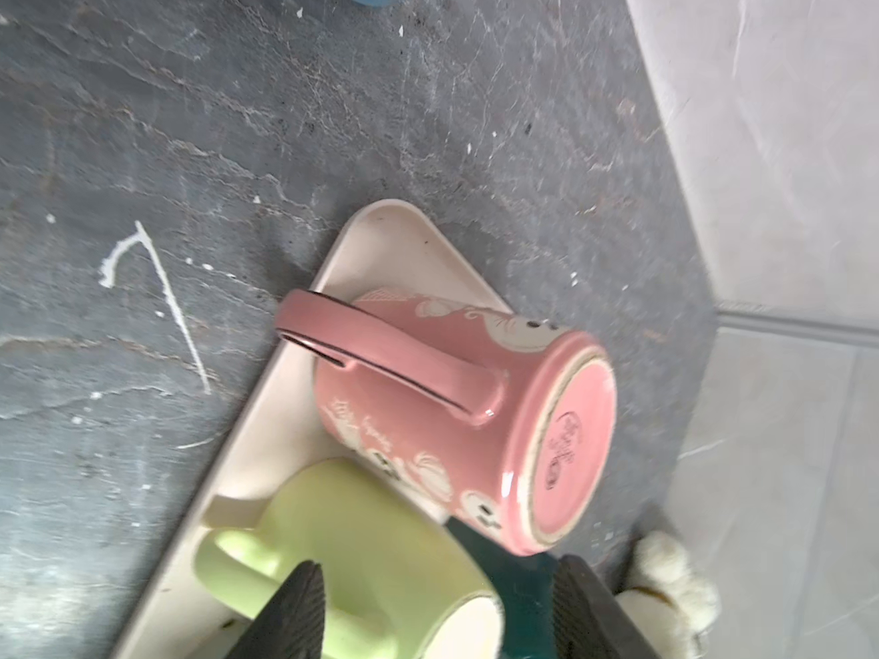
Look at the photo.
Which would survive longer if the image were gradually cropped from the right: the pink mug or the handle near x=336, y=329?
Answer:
the handle
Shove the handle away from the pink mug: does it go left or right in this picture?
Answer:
left
